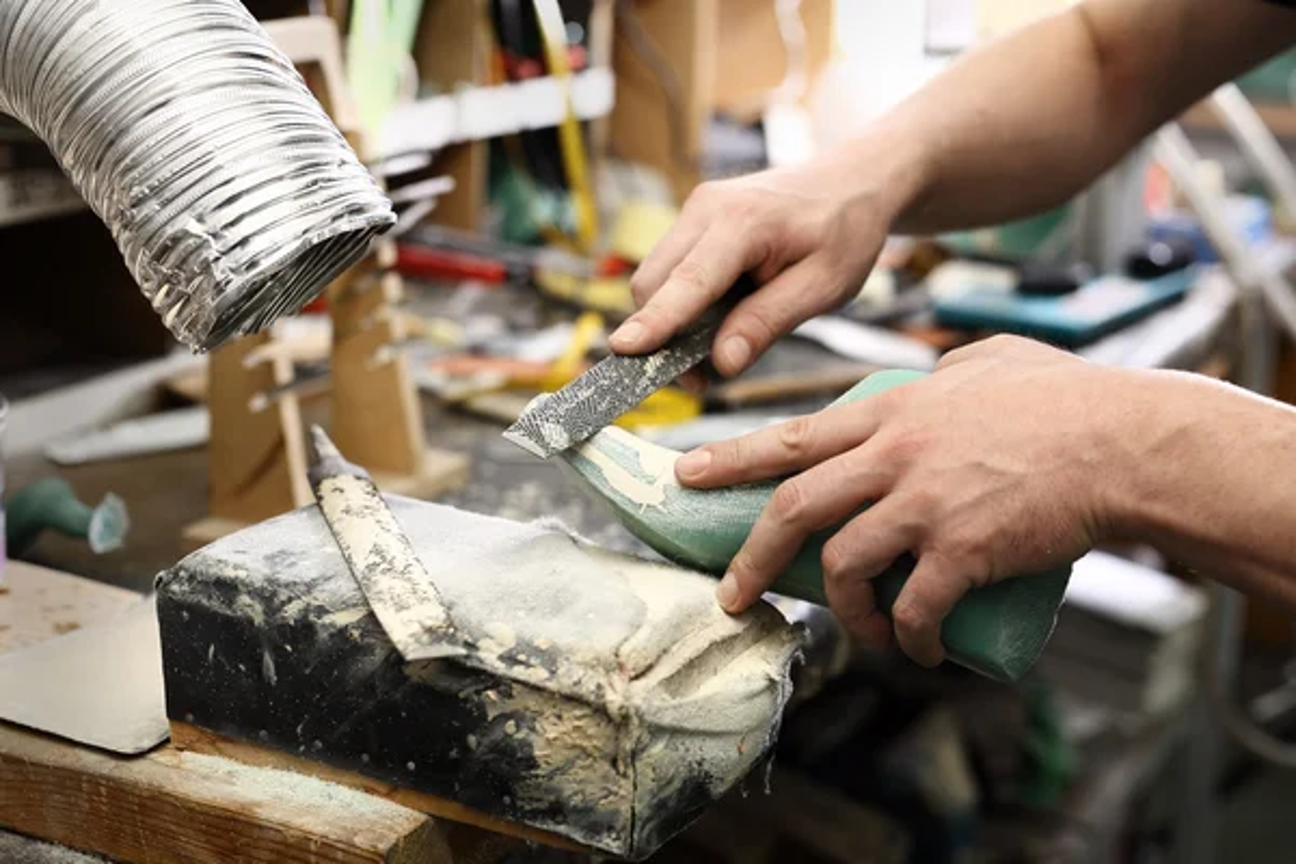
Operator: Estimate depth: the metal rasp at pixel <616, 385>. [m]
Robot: 1.034
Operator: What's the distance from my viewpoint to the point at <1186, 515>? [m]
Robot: 0.943
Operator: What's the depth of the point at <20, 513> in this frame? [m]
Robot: 1.198
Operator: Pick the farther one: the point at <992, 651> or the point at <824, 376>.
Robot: point at <824, 376>
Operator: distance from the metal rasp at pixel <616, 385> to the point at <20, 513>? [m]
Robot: 0.380
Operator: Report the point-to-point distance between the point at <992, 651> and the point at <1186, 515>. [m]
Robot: 0.106
